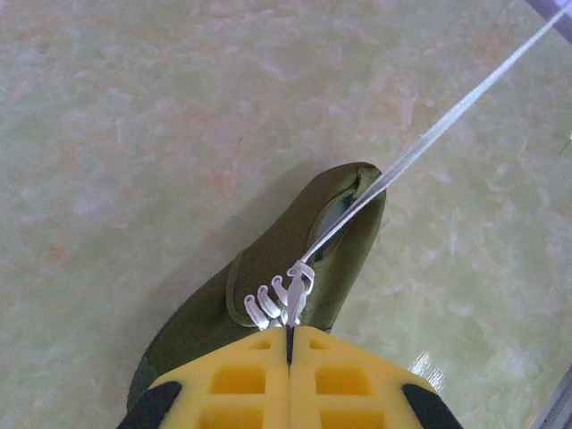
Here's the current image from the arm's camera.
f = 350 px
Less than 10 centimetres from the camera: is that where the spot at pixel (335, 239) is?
no
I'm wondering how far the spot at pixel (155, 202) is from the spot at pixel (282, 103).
roughly 16.5 centimetres
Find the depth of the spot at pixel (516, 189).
roughly 39.1 centimetres
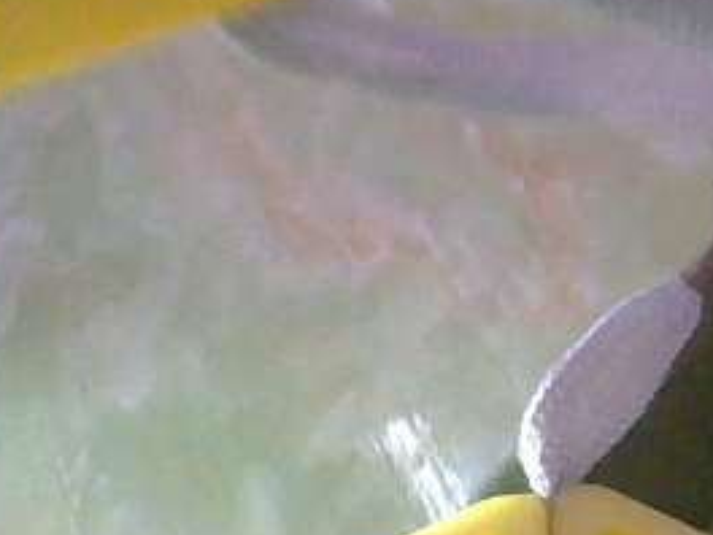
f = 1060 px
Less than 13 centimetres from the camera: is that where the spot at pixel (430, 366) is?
no
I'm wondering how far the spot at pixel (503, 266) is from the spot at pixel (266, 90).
roughly 7.8 centimetres
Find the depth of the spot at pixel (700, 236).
roughly 18.6 centimetres
